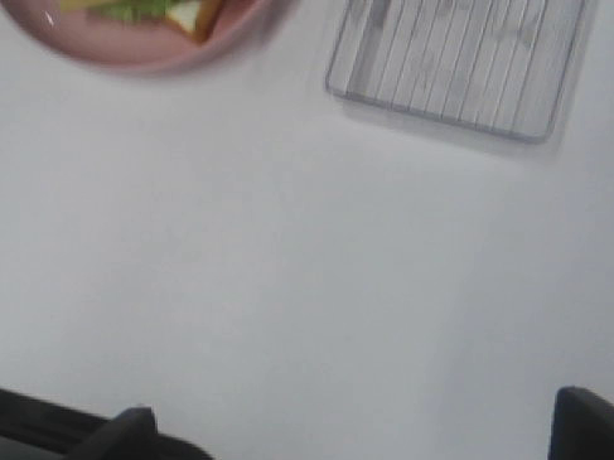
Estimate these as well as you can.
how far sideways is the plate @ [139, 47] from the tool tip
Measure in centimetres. 12.4 centimetres left
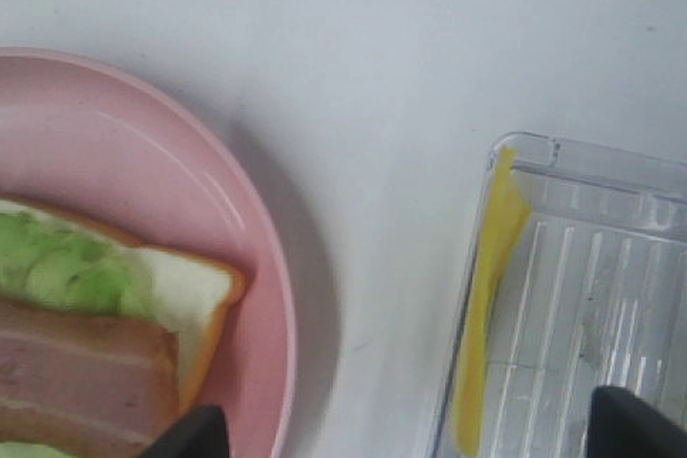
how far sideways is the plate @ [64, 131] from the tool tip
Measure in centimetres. 11.9 centimetres left
